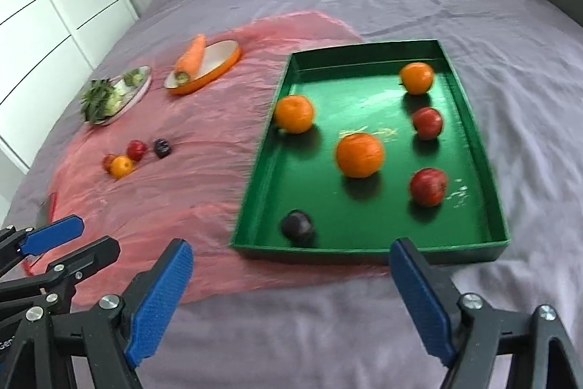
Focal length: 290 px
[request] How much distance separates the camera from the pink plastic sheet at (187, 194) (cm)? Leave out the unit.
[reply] 32.3
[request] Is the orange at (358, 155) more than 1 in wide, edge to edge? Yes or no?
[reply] Yes.
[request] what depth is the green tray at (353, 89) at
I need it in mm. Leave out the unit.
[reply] 365
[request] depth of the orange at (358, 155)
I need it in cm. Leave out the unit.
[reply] 24.9
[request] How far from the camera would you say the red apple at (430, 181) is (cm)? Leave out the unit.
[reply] 21.8
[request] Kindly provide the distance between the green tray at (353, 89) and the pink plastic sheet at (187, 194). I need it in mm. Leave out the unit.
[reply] 244
